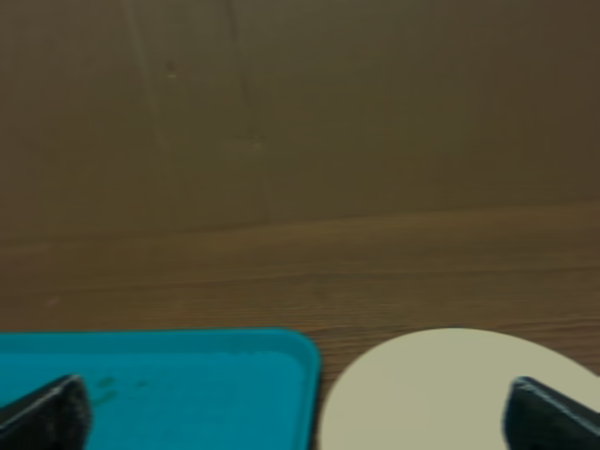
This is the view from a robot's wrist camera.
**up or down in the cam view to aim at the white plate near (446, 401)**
Down.

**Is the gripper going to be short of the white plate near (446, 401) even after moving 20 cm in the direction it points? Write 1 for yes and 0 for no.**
0

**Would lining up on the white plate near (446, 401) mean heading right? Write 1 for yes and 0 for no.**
1

